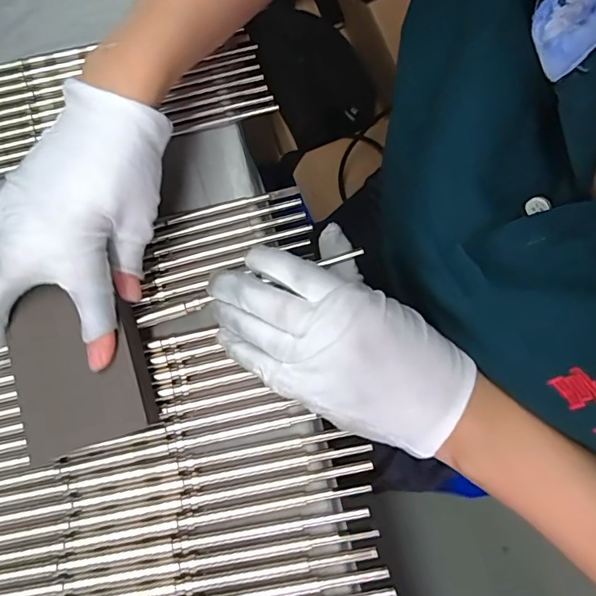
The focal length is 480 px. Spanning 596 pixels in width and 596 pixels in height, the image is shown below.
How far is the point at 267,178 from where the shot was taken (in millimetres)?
632

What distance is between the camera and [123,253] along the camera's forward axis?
10.66 inches

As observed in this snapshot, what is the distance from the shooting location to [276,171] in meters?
0.636

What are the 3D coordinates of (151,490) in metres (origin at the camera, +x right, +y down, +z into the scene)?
(-0.088, 0.111, 0.292)

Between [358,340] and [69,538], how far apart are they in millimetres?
202

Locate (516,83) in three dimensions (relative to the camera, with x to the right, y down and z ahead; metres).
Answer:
(0.094, -0.095, 0.211)

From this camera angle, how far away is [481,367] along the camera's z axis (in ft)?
0.906

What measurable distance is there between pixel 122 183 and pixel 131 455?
6.41 inches

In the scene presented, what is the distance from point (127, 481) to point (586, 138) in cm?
28.8

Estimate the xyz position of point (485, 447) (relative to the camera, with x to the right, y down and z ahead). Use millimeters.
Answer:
(90, 71, 263)

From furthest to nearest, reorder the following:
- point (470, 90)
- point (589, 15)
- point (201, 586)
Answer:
point (201, 586)
point (470, 90)
point (589, 15)

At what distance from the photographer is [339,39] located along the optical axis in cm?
73.9

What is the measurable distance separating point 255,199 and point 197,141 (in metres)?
0.067

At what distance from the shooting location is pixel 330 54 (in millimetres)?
747

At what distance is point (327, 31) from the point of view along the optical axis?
0.715 metres

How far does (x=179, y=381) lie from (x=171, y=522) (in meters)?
0.078

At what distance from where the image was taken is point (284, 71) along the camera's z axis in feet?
2.402

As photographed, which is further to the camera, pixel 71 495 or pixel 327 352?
pixel 71 495

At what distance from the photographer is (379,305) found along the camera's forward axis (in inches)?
10.31

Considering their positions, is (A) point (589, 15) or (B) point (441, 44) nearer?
(A) point (589, 15)

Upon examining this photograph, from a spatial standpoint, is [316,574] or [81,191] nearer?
[81,191]

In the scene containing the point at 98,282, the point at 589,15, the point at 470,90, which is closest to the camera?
the point at 589,15

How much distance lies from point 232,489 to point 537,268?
0.204 metres
